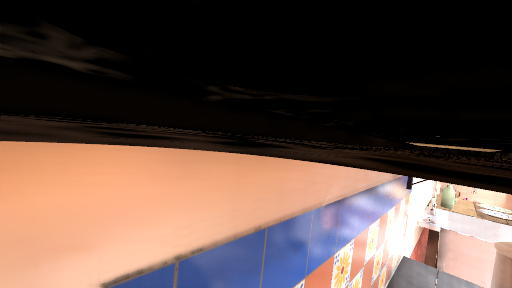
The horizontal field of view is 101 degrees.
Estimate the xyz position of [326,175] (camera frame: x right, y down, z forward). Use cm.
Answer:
(11.9, 5.3, 35.7)

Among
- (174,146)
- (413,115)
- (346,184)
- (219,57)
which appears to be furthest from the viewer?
(346,184)

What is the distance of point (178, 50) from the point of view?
6.5 centimetres

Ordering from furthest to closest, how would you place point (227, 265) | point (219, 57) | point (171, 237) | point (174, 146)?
point (227, 265) → point (171, 237) → point (219, 57) → point (174, 146)

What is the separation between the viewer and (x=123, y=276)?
145 millimetres

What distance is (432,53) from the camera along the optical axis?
0.163 ft

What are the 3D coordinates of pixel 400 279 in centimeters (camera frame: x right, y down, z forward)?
(60.9, 57.1, 89.3)

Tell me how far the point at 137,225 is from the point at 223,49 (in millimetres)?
142

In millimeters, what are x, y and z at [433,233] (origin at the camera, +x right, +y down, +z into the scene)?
(1487, 750, 1776)

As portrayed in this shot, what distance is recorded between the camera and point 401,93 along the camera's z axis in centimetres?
8.8

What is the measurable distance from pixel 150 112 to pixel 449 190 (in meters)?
2.338

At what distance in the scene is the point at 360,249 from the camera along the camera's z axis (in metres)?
0.536

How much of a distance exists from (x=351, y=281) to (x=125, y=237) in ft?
1.818

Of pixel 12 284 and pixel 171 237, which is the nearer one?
pixel 12 284

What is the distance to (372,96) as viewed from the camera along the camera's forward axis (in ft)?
0.325

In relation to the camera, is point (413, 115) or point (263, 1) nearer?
point (263, 1)

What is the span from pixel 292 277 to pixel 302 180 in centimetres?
14.0

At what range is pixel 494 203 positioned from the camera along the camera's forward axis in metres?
3.075

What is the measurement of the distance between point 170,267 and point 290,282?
8.07 inches

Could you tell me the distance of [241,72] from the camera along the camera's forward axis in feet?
0.269

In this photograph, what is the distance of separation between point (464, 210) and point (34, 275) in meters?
2.485

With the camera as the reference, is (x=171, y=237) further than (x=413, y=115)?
Yes

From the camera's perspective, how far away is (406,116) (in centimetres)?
14.9
